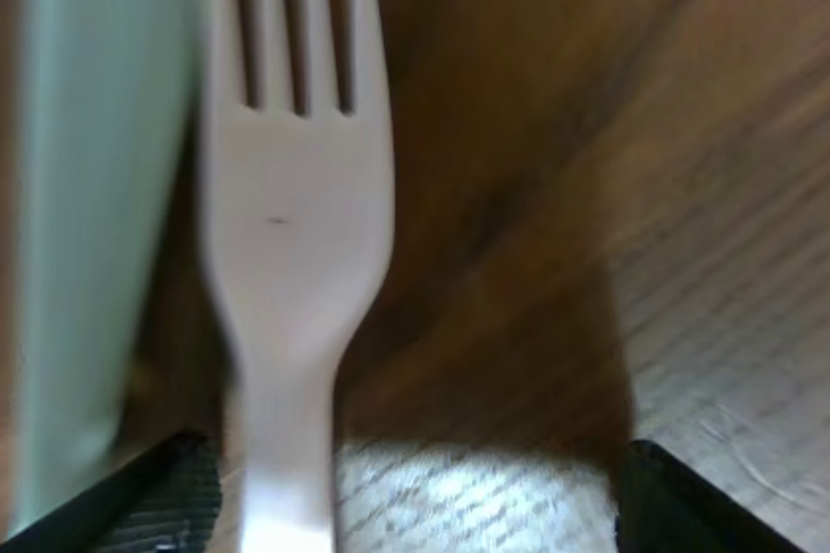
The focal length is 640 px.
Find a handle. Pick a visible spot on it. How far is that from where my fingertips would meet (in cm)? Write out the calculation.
Where the fingertips would meet: pixel (411, 487), depth ≈ 9.5 cm
Handle: pixel (289, 522), depth ≈ 10.1 cm
Forward = object depth − fingertip depth = 10.1 − 9.5 = 0.6 cm
Right of the fingertips ≈ -1.9 cm
Down from the fingertips ≈ 0.8 cm
Distance = √(forward² + right² + down²) = √(0.6² + (-1.9)² + 0.8²) = 2.1 cm
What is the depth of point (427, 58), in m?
0.085
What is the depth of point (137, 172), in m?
0.091
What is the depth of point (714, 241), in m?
0.089
